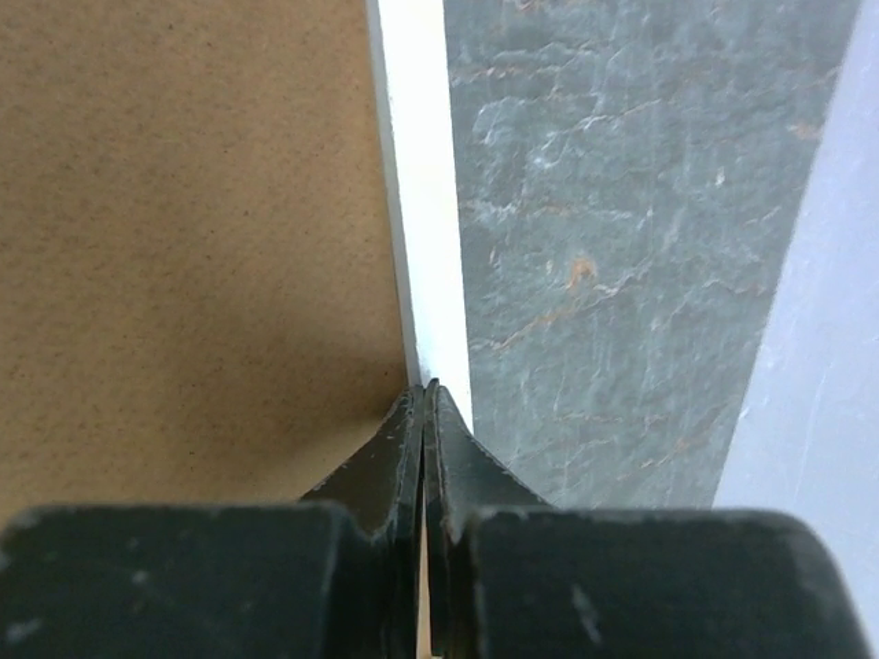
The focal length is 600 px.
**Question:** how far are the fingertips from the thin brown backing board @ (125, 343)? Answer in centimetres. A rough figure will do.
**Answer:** 7 centimetres

